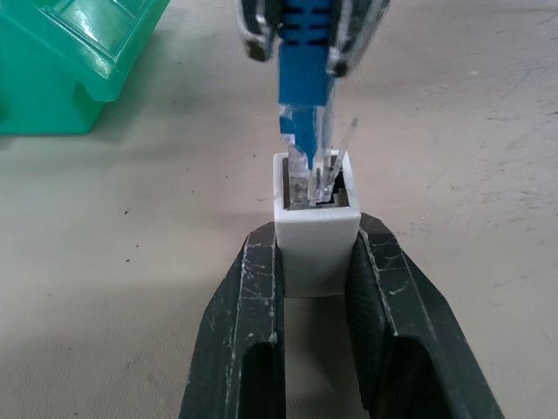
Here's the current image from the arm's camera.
### How big is the depth gap between the surface at x=152, y=25 and the surface at x=393, y=264?
7.3 cm

### Distance of the surface at x=256, y=327 relative to the surface at x=19, y=143?
13.5 cm

### How far from the camera would you say the surface at x=256, y=327 is?
6.0 cm

### I wonder if the surface at x=287, y=131 is further away from the camera than the surface at x=19, y=143. Answer yes or no.
No

### how far is it the surface at x=393, y=264 to the surface at x=152, y=25
13.8 cm

